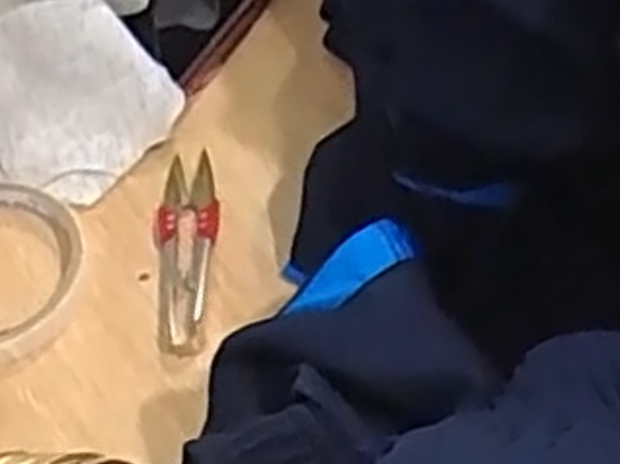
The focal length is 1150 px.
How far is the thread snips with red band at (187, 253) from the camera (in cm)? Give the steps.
Opposite edges: (180, 156), (180, 357)
Actual size ≈ 8.6 cm
Size in the image = 357 - 156 = 201 px
Depth = focal length · actual size / size in the image = 1150 · 8.6 / 201 = 49.2 cm
